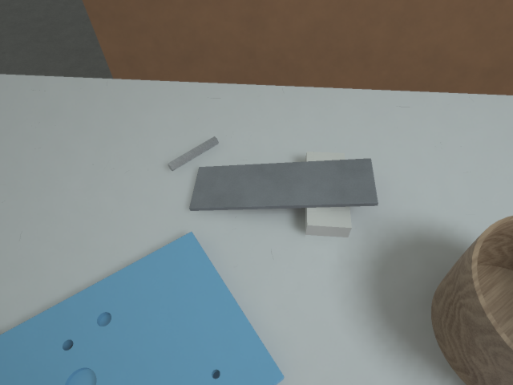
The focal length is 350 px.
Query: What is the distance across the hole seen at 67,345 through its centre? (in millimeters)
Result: 7
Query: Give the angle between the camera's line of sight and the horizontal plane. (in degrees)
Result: 53
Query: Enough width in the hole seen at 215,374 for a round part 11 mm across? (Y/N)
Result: N.
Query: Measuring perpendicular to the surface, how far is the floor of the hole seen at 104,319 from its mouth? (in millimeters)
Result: 5
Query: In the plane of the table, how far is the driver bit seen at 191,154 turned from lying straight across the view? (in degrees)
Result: 41
